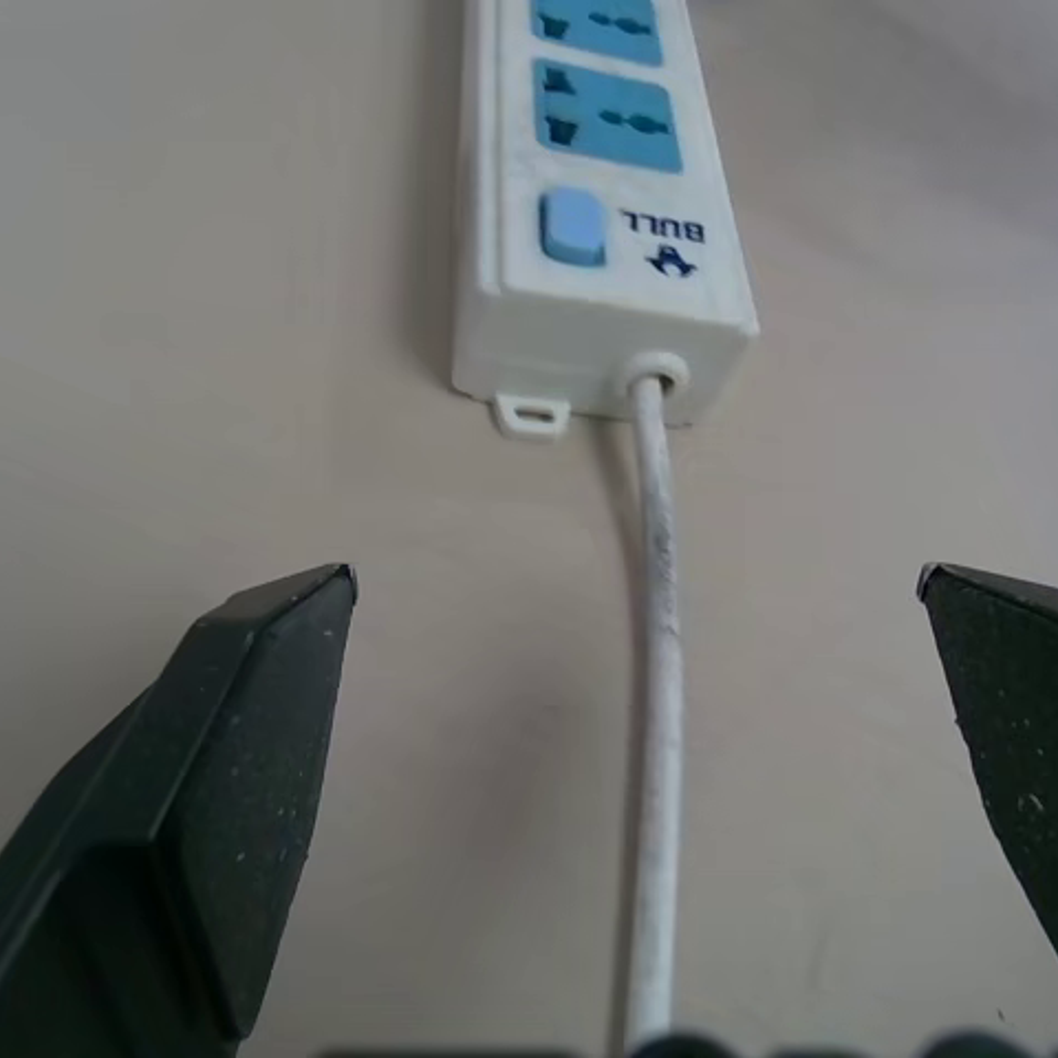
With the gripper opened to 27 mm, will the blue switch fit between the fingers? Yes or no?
Yes.

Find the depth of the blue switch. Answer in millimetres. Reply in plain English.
Its depth is about 169 mm.

